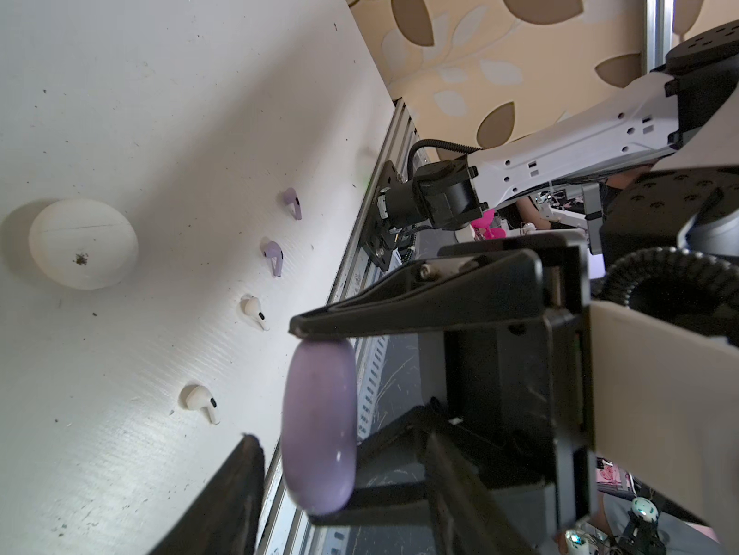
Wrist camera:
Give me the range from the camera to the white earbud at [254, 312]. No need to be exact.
260 millimetres or so.
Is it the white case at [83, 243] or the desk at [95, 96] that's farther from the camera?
The desk is deeper.
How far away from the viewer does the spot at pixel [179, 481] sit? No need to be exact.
Maybe 197 millimetres.
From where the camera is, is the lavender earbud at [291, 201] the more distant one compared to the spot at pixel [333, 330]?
yes
